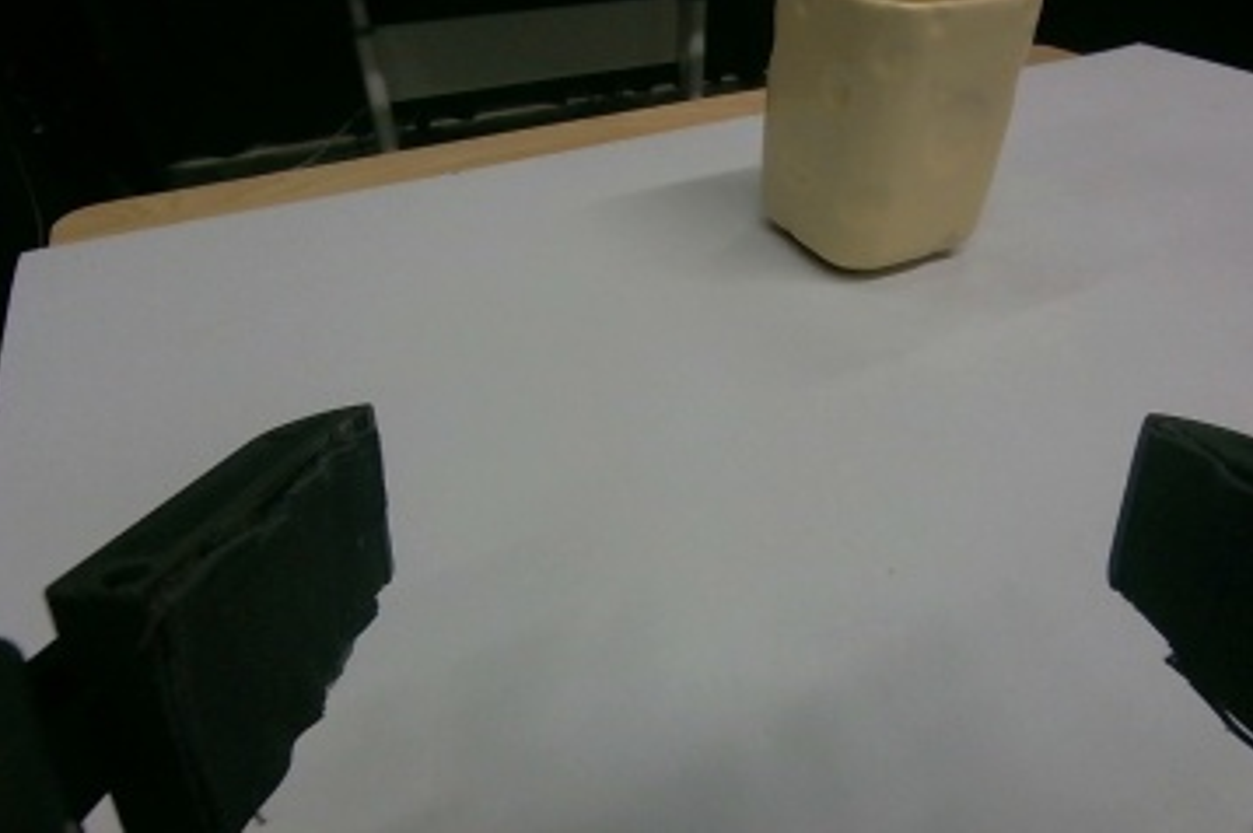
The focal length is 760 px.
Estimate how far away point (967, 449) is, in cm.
25.1
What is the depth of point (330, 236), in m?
0.357
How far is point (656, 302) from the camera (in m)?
0.317
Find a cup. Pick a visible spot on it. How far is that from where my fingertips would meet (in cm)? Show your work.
Where the fingertips would meet: at (743, 463), depth ≈ 11.4 cm
Cup: at (894, 75), depth ≈ 27.8 cm
Ahead = object depth - fingertip depth = 27.8 - 11.4 = 16.4 cm
Right of the fingertips ≈ 6.9 cm
Down from the fingertips ≈ -13.2 cm
Distance = sqrt(ahead^2 + right^2 + down^2) = sqrt(16.4^2 + 6.9^2 + (-13.2)^2) = 22.2 cm
